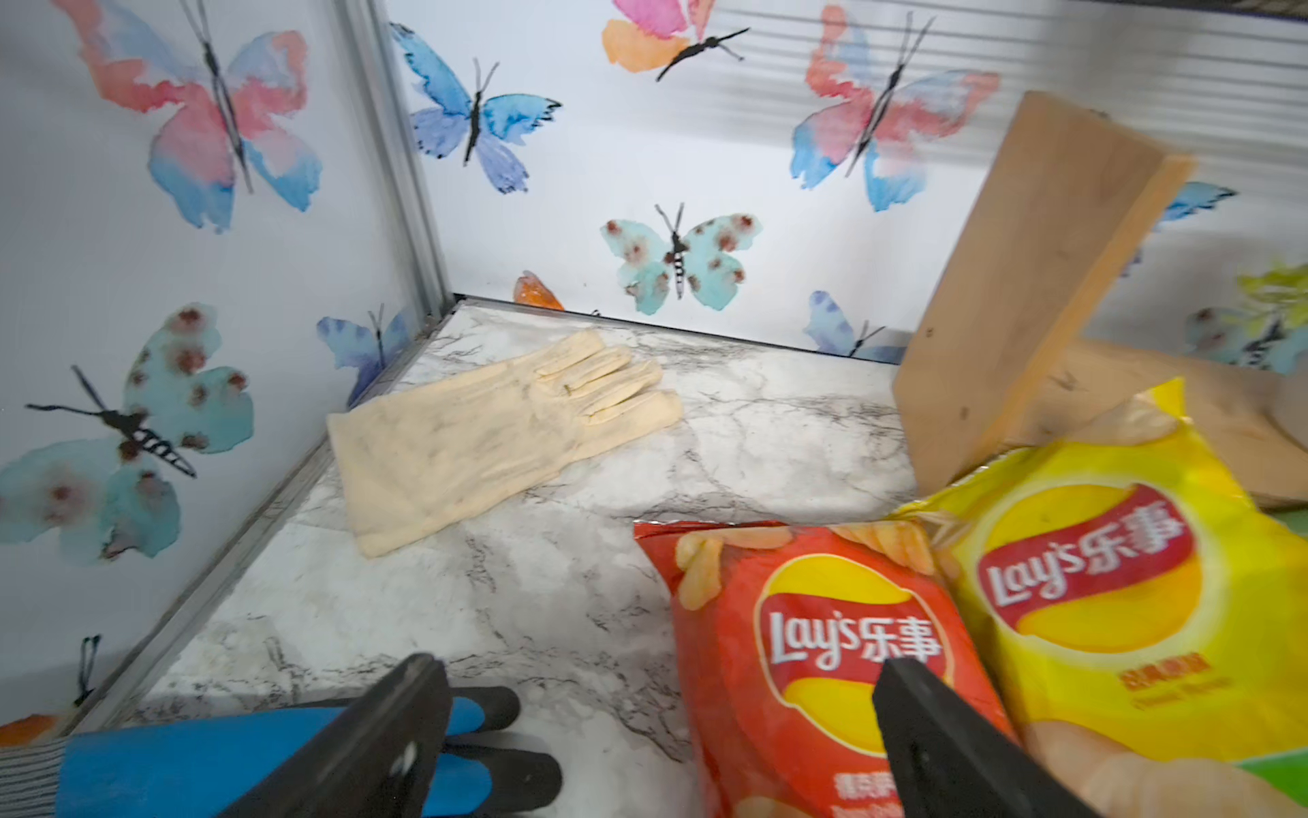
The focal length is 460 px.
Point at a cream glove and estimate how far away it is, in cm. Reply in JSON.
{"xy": [438, 450], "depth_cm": 32.4}
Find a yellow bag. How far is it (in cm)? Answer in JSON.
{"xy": [1128, 583], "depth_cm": 18.6}
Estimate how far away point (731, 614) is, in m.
0.194
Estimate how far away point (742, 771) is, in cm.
15.8
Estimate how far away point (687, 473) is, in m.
0.333
